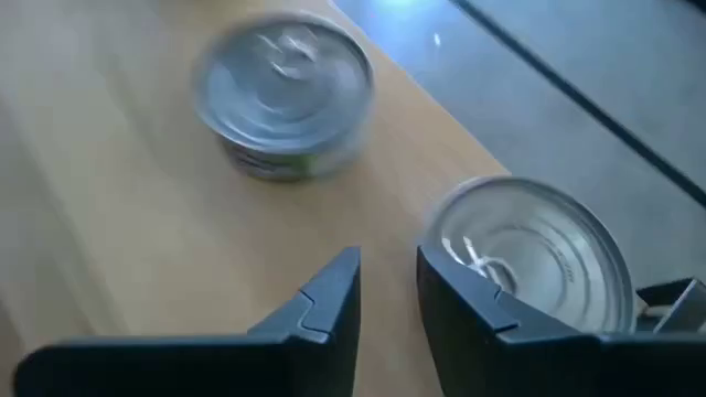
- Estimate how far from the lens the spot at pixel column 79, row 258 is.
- 16.3 cm.
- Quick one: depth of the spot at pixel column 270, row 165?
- 17.2 cm.
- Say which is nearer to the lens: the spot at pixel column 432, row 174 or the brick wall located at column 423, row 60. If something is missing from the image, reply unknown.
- unknown
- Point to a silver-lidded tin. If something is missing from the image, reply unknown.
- column 537, row 256
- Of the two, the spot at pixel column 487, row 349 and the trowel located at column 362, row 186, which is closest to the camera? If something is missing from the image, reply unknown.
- unknown
